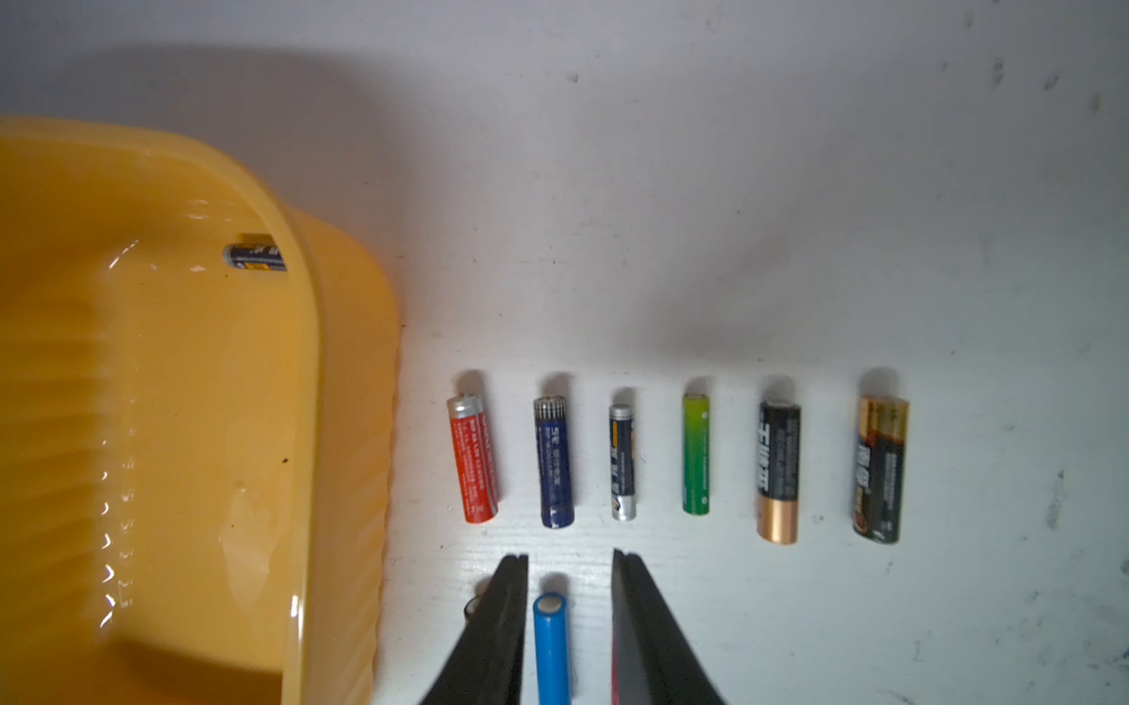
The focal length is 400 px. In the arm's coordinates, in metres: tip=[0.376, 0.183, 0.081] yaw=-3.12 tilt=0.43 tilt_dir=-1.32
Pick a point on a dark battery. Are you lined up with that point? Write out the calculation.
Dark battery: pixel (884, 412)
Going straight down, the gripper lands at: (582, 474)
Offset right in the image ≈ 0.107 m
Offset up in the image ≈ 0.029 m
Image right, in the arm's axes = (cos(yaw), sin(yaw)) = (cos(-3.12), sin(-3.12)) = (-1.000, -0.022)
Image up, in the arm's axes = (-sin(yaw), cos(yaw)) = (0.022, -1.000)
Move = offset right × image right + offset up × image up = 0.107 × (-1.000, -0.022) + 0.029 × (0.022, -1.000) = (-0.106, -0.031) m
Target = tip + move = (0.376, 0.183) + (-0.106, -0.031) = (0.270, 0.152) m
Length of the move = √((-0.106)² + (-0.031)²) = 0.110 m
Lined up (within 0.02 m)? 0.110 ≥ 0.02, so no
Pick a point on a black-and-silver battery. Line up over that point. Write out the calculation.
Black-and-silver battery: pixel (621, 415)
Going straight down, the gripper lands at: (582, 474)
Offset right in the image ≈ 0.015 m
Offset up in the image ≈ 0.025 m
Image right, in the arm's axes = (cos(yaw), sin(yaw)) = (cos(-3.12), sin(-3.12)) = (-1.000, -0.022)
Image up, in the arm's axes = (-sin(yaw), cos(yaw)) = (0.022, -1.000)
Move = offset right × image right + offset up × image up = 0.015 × (-1.000, -0.022) + 0.025 × (0.022, -1.000) = (-0.014, -0.025) m
Target = tip + move = (0.376, 0.183) + (-0.014, -0.025) = (0.362, 0.158) m
Length of the move = √((-0.014)² + (-0.025)²) = 0.029 m
Already lined up (within 0.02 m)? 0.029 ≥ 0.02, so no
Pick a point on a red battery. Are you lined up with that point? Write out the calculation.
Red battery: pixel (464, 407)
Going straight down, the gripper lands at: (582, 474)
Offset right in the image ≈ -0.045 m
Offset up in the image ≈ 0.027 m
Image right, in the arm's axes = (cos(yaw), sin(yaw)) = (cos(-3.12), sin(-3.12)) = (-1.000, -0.022)
Image up, in the arm's axes = (-sin(yaw), cos(yaw)) = (0.022, -1.000)
Move = offset right × image right + offset up × image up = -0.045 × (-1.000, -0.022) + 0.027 × (0.022, -1.000) = (0.046, -0.026) m
Target = tip + move = (0.376, 0.183) + (0.046, -0.026) = (0.422, 0.157) m
Length of the move = √(0.046² + (-0.026)²) = 0.053 m
Lined up (within 0.02 m)? 0.053 ≥ 0.02, so no
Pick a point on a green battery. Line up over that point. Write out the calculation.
Green battery: pixel (695, 402)
Going straight down, the gripper lands at: (582, 474)
Offset right in the image ≈ 0.043 m
Offset up in the image ≈ 0.030 m
Image right, in the arm's axes = (cos(yaw), sin(yaw)) = (cos(-3.12), sin(-3.12)) = (-1.000, -0.022)
Image up, in the arm's axes = (-sin(yaw), cos(yaw)) = (0.022, -1.000)
Move = offset right × image right + offset up × image up = 0.043 × (-1.000, -0.022) + 0.030 × (0.022, -1.000) = (-0.042, -0.031) m
Target = tip + move = (0.376, 0.183) + (-0.042, -0.031) = (0.334, 0.152) m
Length of the move = √((-0.042)² + (-0.031)²) = 0.052 m
Already lined up (within 0.02 m)? 0.052 ≥ 0.02, so no
